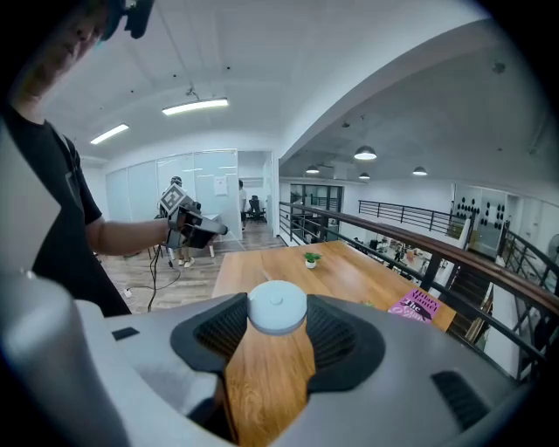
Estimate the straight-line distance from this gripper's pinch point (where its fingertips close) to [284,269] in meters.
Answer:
0.684

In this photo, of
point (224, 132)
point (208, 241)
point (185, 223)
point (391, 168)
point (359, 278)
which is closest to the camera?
point (185, 223)

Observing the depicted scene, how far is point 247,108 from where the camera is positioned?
2617 millimetres

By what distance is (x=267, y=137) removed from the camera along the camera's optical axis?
302.2 cm

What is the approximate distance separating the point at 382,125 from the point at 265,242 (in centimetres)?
474.6

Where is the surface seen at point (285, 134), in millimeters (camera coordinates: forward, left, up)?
(2732, -157, 2247)

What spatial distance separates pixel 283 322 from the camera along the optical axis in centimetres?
8.4

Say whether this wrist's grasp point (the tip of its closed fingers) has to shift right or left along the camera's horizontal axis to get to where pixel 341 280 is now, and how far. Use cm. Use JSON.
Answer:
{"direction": "right", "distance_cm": 33.4}

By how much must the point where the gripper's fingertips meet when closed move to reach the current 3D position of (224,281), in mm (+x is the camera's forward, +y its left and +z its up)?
(540, 281, -220)

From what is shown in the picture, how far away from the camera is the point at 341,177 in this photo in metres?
5.384

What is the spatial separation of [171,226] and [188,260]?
8.361 feet

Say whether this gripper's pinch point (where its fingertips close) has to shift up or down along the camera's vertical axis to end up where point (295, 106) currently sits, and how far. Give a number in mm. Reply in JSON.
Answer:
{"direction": "up", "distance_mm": 2405}

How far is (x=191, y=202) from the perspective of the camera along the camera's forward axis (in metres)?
0.330

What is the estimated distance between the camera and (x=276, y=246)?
3208mm

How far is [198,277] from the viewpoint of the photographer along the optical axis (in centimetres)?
193.4

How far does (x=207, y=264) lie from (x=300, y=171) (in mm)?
5328

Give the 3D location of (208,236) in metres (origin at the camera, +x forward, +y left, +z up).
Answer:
(0.329, 0.187, -0.016)

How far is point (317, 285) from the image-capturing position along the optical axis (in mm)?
607

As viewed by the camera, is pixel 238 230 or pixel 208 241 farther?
pixel 238 230

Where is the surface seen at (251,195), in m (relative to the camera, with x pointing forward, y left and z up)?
(5.991, 1.278, 1.583)

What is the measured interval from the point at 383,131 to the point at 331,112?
11.670ft

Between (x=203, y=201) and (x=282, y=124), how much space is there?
2.863 meters

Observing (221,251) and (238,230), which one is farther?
(238,230)

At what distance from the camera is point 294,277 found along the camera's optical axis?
689mm

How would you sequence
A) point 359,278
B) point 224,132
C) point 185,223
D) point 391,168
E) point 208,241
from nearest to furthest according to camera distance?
point 185,223
point 208,241
point 359,278
point 224,132
point 391,168

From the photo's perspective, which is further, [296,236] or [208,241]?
[296,236]

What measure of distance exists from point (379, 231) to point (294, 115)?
2.566m
